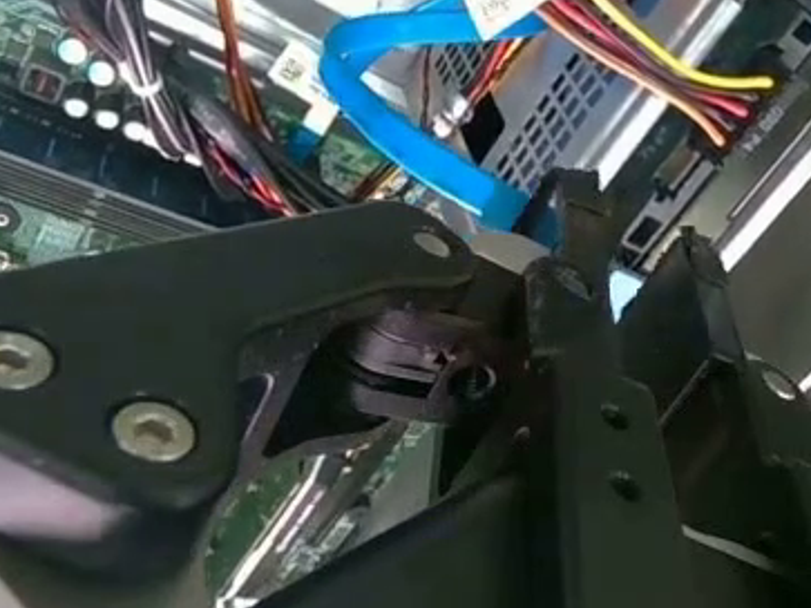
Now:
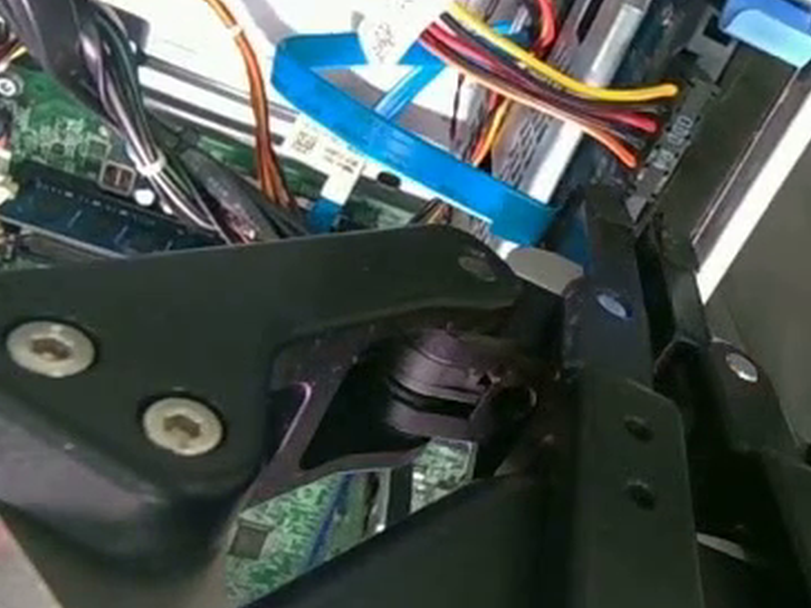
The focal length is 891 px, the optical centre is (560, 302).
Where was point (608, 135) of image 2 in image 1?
[702, 114]
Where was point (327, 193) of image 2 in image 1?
[308, 122]
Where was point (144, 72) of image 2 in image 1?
out of view
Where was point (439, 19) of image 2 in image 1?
out of view
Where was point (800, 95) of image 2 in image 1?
out of view
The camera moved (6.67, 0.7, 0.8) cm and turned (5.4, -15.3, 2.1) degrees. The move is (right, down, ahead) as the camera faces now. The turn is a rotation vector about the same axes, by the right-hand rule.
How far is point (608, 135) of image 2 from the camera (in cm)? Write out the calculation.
In image 1: (702, 114)
Lens distortion: small
With the camera's turn undone = (702, 114) rotated by (-5.4, 15.3, -2.1) degrees = (953, 179)
Disparity in x = 953 - 608 = 345 px
Pixels from centre = 953 - 560 = 393 px
Depth = (focal length × move right - pixels from centre × move ahead) / disparity = (891 × 6.67 - 393 × 0.8) / 345 = (5942.97 - 314.4) / 345 = 5628.57 / 345 = 16.3 cm
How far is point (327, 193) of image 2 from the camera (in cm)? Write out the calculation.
In image 1: (308, 122)
Lens distortion: small
With the camera's turn undone = (308, 122) rotated by (-5.4, 15.3, -2.1) degrees = (550, 218)
Disparity in x = 550 - 327 = 223 px
Pixels from centre = 550 - 560 = -10 px
Depth = (focal length × move right - pixels from centre × move ahead) / disparity = (891 × 6.67 - (-10) × 0.8) / 223 = (5942.97 - (-8)) / 223 = 5950.97 / 223 = 26.7 cm
